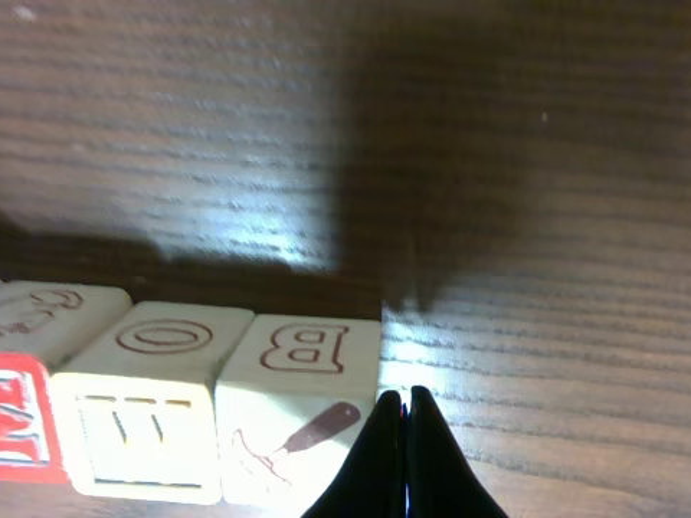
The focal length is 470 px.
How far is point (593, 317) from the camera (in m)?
0.11
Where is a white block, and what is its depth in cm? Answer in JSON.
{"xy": [133, 387], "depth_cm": 8.5}
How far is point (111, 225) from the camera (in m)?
0.11
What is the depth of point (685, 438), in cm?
12.5
